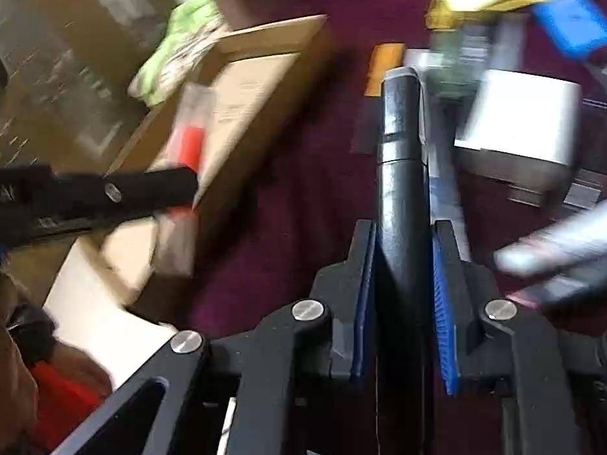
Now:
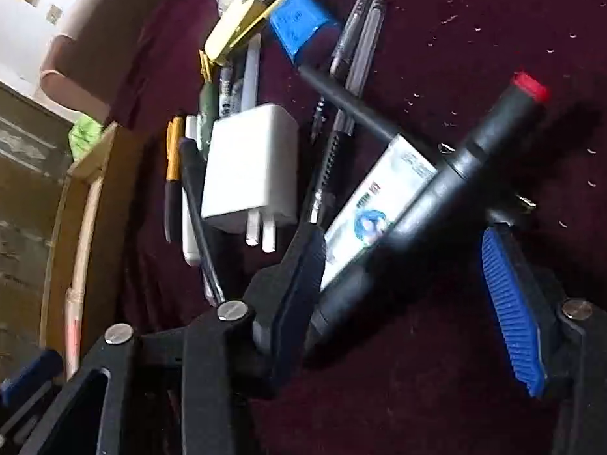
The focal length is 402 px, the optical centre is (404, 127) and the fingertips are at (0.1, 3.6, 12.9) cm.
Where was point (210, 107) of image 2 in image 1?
[452, 52]
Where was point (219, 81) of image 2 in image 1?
[461, 33]
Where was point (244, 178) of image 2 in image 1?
[533, 131]
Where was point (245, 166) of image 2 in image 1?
[533, 121]
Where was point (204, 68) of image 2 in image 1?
[441, 15]
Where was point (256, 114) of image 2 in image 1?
[549, 82]
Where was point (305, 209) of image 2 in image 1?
[578, 180]
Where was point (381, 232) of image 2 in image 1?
out of view
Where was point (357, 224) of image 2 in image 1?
out of view
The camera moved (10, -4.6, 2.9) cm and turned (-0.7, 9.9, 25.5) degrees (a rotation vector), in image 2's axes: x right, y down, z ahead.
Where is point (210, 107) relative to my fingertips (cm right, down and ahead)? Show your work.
Same point in image 1: (452, 52)
Lens distortion: too large to triangulate
Depth ~ 26.8 cm
Right of the camera ~ -14.2 cm
Down from the camera ~ -1.4 cm
From the fingertips = (right, down, depth) - fingertips = (-14.2, -1.4, 26.8) - (0.1, 3.6, 12.9) = (-14.3, -5.0, 13.9) cm
If I closed now, would that point be between the fingertips? no
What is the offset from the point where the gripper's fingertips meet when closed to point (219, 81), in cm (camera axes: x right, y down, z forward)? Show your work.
Same point in image 1: (461, 33)
Lens distortion: too large to triangulate
Depth ~ 28.7 cm
Right of the camera ~ -14.4 cm
Down from the camera ~ -3.6 cm
From the fingertips = (right, down, depth) - fingertips = (-14.4, -3.6, 28.7) - (0.1, 3.6, 12.9) = (-14.5, -7.2, 15.8) cm
If I closed now, would that point be between the fingertips? no
